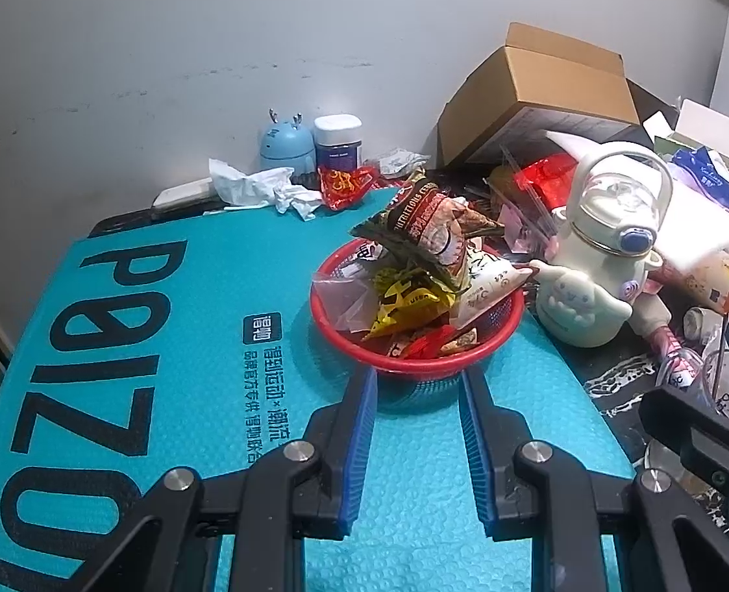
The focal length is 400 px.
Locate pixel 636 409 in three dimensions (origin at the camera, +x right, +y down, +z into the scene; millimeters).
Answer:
(244, 109, 293)

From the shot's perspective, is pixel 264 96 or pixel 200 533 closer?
pixel 200 533

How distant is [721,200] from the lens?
0.33 metres

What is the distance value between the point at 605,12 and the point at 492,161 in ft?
1.33

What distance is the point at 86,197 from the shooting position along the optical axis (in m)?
0.55

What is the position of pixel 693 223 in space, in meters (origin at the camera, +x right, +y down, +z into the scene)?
(0.294, -0.062, 0.265)

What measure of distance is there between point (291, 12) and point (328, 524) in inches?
23.74

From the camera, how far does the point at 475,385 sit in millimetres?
105

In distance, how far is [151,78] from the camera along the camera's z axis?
471 millimetres

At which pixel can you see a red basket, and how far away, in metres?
(415, 354), 0.280 metres

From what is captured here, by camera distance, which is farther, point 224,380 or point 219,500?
point 224,380

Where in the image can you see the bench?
(155, 354)

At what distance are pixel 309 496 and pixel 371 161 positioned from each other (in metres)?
0.59

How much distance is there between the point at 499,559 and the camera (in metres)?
0.21

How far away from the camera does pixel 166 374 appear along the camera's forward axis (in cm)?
33.6

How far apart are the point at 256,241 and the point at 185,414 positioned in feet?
0.81

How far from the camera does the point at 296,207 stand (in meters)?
0.52

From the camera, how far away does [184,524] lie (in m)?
0.06

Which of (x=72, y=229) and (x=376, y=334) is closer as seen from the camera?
(x=376, y=334)
